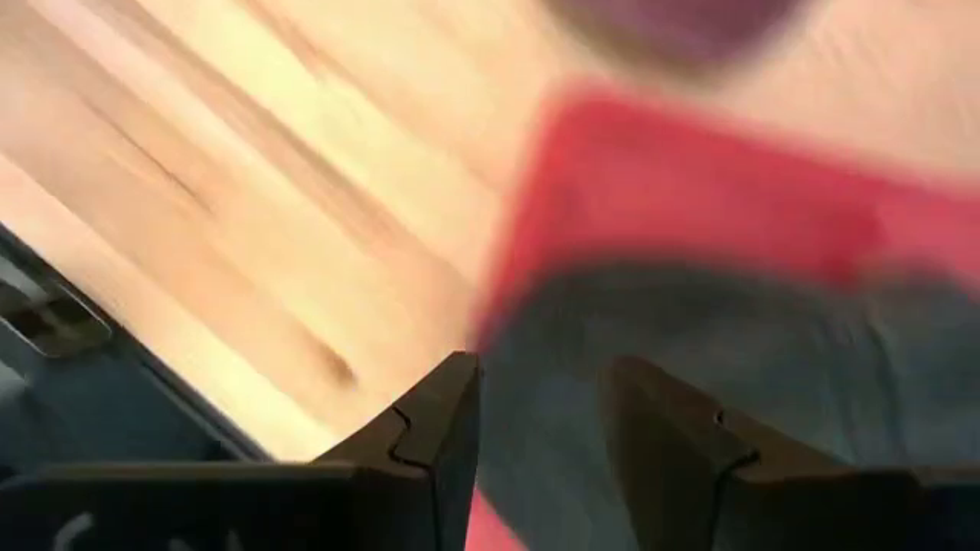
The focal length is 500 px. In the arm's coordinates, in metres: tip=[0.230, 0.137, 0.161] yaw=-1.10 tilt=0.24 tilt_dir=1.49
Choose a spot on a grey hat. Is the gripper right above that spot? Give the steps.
Grey hat: at (735, 383)
Spot straight below the gripper: (580, 241)
Offset right in the image ~ 0.084 m
Offset up in the image ~ -0.069 m
Image right, in the arm's axes = (cos(yaw), sin(yaw)) = (cos(-1.10), sin(-1.10)) = (0.454, -0.891)
Image up, in the arm's axes = (-sin(yaw), cos(yaw)) = (0.891, 0.454)
Move = offset right * image right + offset up * image up = 0.084 * (0.454, -0.891) + (-0.069) * (0.891, 0.454) = (-0.023, -0.106) m
New position = tip + move = (0.230, 0.137) + (-0.023, -0.106) = (0.207, 0.031) m
Distance to move = sqrt((-0.023)**2 + (-0.106)**2) = 0.108 m
Lined up (within 0.02 m)? 0.108 >= 0.02, so no
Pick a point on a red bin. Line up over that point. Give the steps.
Red bin: at (674, 169)
Spot straight below the gripper: (580, 241)
Offset right in the image ~ 0.047 m
Offset up in the image ~ 0.039 m
Image right, in the arm's axes = (cos(yaw), sin(yaw)) = (cos(-1.10), sin(-1.10)) = (0.454, -0.891)
Image up, in the arm's axes = (-sin(yaw), cos(yaw)) = (0.891, 0.454)
Move = offset right * image right + offset up * image up = 0.047 * (0.454, -0.891) + 0.039 * (0.891, 0.454) = (0.056, -0.024) m
New position = tip + move = (0.230, 0.137) + (0.056, -0.024) = (0.286, 0.113) m
Distance to move = sqrt(0.056**2 + (-0.024)**2) = 0.061 m
Lined up before the move (within 0.02 m)? 0.061 >= 0.02, so no
